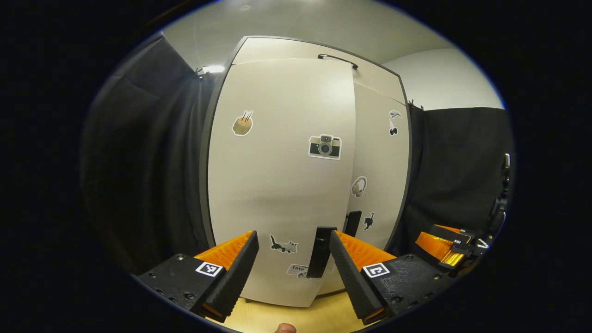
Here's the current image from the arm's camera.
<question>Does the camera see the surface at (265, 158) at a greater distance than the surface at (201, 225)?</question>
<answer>No</answer>
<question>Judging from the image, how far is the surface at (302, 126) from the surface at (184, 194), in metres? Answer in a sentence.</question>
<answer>Measured in 3D, the distance from the surface at (302, 126) to the surface at (184, 194) is 0.645m.</answer>
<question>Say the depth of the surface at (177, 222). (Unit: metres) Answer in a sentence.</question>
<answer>The surface at (177, 222) has a depth from the camera of 0.454m.</answer>
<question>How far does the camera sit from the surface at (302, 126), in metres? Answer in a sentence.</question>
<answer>From the viewpoint of this photo, the surface at (302, 126) is 0.182m away.</answer>
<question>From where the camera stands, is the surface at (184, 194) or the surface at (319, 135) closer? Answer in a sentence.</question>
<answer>From the camera's viewpoint, the closer of the surface at (184, 194) and the surface at (319, 135) is the surface at (319, 135).</answer>
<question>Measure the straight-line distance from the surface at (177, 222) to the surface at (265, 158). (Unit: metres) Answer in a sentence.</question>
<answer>The surface at (177, 222) and the surface at (265, 158) are 0.623m apart.</answer>
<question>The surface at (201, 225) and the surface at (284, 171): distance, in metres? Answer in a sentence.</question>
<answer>The straight-line distance between the surface at (201, 225) and the surface at (284, 171) is 0.632m.</answer>
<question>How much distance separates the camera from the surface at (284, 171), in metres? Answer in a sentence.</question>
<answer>From the viewpoint of this photo, the surface at (284, 171) is 0.186m away.</answer>
